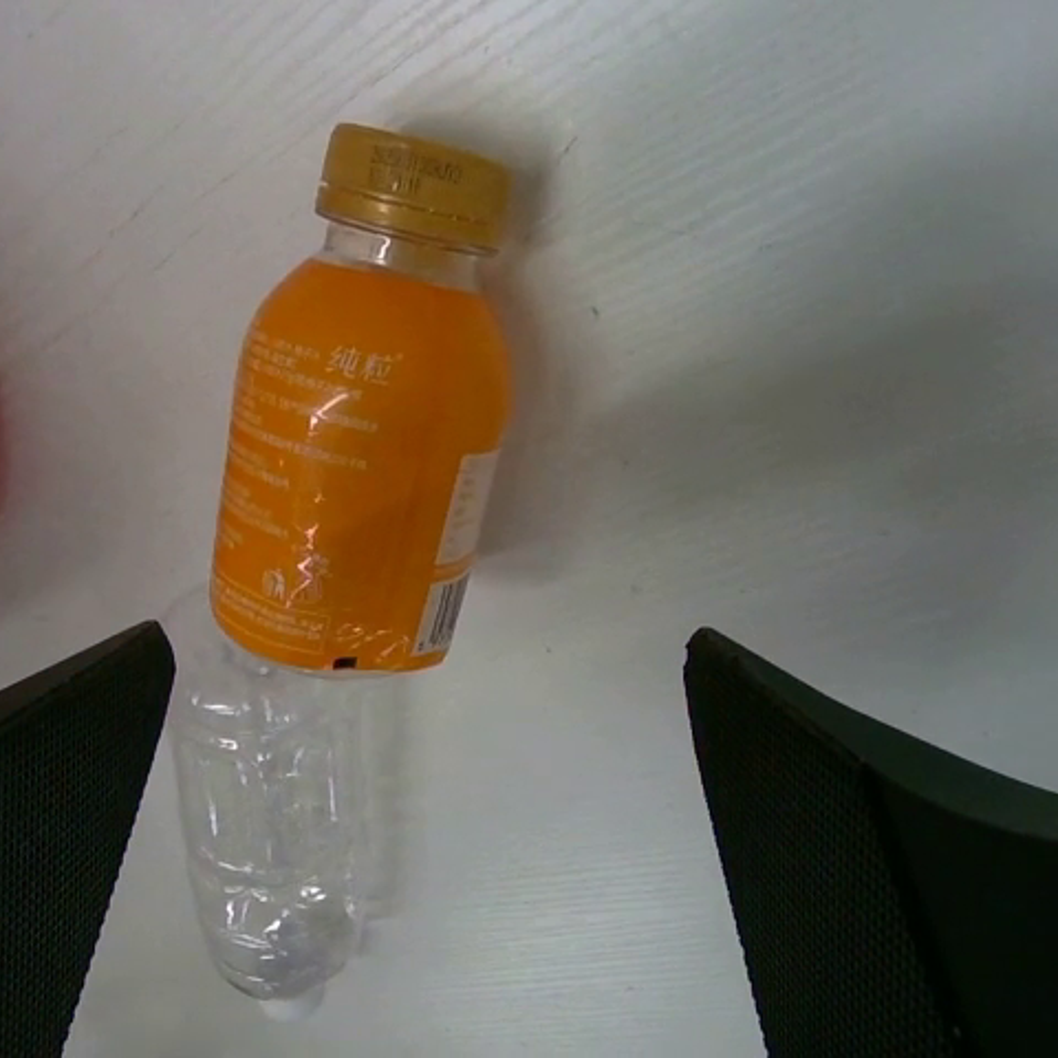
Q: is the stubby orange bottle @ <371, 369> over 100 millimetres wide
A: no
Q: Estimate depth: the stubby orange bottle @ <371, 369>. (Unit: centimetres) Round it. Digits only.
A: 17
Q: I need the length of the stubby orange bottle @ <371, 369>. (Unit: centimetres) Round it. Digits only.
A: 11
